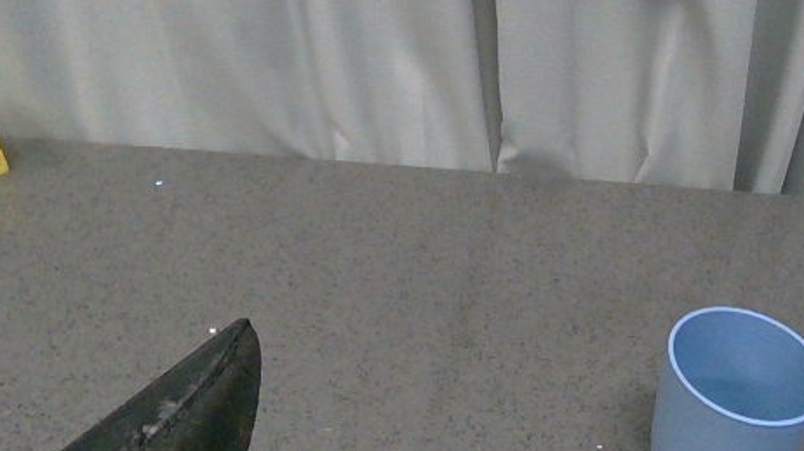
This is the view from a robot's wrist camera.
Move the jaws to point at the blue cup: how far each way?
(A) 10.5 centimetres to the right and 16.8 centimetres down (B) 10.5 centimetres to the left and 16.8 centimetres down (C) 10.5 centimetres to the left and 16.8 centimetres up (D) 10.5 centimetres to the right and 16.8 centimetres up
(A) 10.5 centimetres to the right and 16.8 centimetres down

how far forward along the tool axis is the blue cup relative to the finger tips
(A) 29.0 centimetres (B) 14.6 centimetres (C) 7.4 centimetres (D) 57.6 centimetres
(B) 14.6 centimetres

